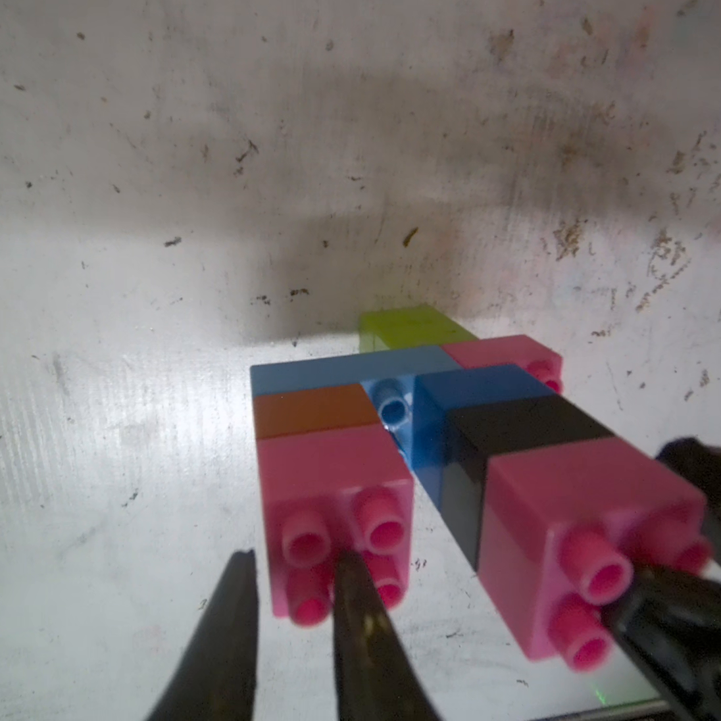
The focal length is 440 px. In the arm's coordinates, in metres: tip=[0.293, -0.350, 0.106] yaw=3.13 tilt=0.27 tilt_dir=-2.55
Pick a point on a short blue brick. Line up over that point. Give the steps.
Short blue brick: at (449, 390)
Going straight down, the gripper lands at: (295, 574)
Gap right in the picture ≈ 0.048 m
Gap up in the picture ≈ 0.026 m
Picture right, in the arm's axes = (cos(yaw), sin(yaw)) = (cos(3.13), sin(3.13)) = (-1.000, 0.012)
Picture up, in the arm's axes = (-sin(yaw), cos(yaw)) = (-0.012, -1.000)
Move = gap right · picture right + gap up · picture up = 0.048 · (-1.000, 0.012) + 0.026 · (-0.012, -1.000) = (-0.048, -0.025) m
Goal = tip + move = (0.293, -0.350) + (-0.048, -0.025) = (0.245, -0.375) m
Length of the move = √((-0.048)² + (-0.025)²) = 0.054 m
Already lined up (within 0.02 m)? 0.054 ≥ 0.02, so no
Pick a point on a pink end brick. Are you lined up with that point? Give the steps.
Pink end brick: at (335, 478)
Going straight down, the gripper lands at: (295, 574)
Gap right in the picture ≈ 0.009 m
Gap up in the picture ≈ 0.021 m
Picture right, in the arm's axes = (cos(yaw), sin(yaw)) = (cos(3.13), sin(3.13)) = (-1.000, 0.012)
Picture up, in the arm's axes = (-sin(yaw), cos(yaw)) = (-0.012, -1.000)
Move = gap right · picture right + gap up · picture up = 0.009 · (-1.000, 0.012) + 0.021 · (-0.012, -1.000) = (-0.009, -0.021) m
Goal = tip + move = (0.293, -0.350) + (-0.009, -0.021) = (0.284, -0.371) m
Length of the move = √((-0.009)² + (-0.021)²) = 0.023 m
Lined up (within 0.02 m)? 0.023 ≥ 0.02, so no
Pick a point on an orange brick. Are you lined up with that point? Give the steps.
Orange brick: at (330, 406)
Going straight down, the gripper lands at: (295, 574)
Gap right in the picture ≈ 0.016 m
Gap up in the picture ≈ 0.022 m
Picture right, in the arm's axes = (cos(yaw), sin(yaw)) = (cos(3.13), sin(3.13)) = (-1.000, 0.012)
Picture up, in the arm's axes = (-sin(yaw), cos(yaw)) = (-0.012, -1.000)
Move = gap right · picture right + gap up · picture up = 0.016 · (-1.000, 0.012) + 0.022 · (-0.012, -1.000) = (-0.016, -0.022) m
Goal = tip + move = (0.293, -0.350) + (-0.016, -0.022) = (0.277, -0.372) m
Length of the move = √((-0.016)² + (-0.022)²) = 0.027 m
Lined up (within 0.02 m)? 0.027 ≥ 0.02, so no
